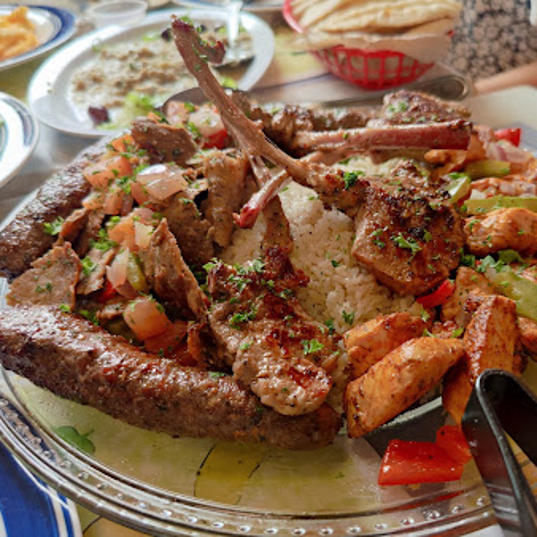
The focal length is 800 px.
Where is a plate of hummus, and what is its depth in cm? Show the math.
Position in the image: (132, 72)
Edge pixels: (30, 104), (272, 34)
Apparent size = √((272 - 30)² + (104 - 34)²) = 252 px
Physical size ≈ 22.5 cm
Depth = focal length × physical size / apparent size = 800 × 22.5 / 252 = 71.4 cm
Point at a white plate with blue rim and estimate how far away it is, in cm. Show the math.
Position in the image: (88, 54)
Edge pixels: (27, 96), (266, 26)
Apparent size = √((266 - 27)² + (96 - 26)²) = 249 px
Physical size ≈ 22.3 cm
Depth = focal length × physical size / apparent size = 800 × 22.3 / 249 = 71.6 cm
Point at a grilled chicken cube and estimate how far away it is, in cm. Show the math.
Position in the image: (483, 351)
Edge pixels: (450, 413), (512, 301)
Apparent size = √((512 - 450)² + (413 - 301)²) = 128 px
Physical size ≈ 5.7 cm
Depth = focal length × physical size / apparent size = 800 × 5.7 / 128 = 35.6 cm
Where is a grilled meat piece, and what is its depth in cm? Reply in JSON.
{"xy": [135, 380], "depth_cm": 36.0}
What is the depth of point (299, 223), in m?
0.471
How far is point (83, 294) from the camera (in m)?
0.422
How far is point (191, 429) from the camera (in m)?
0.354
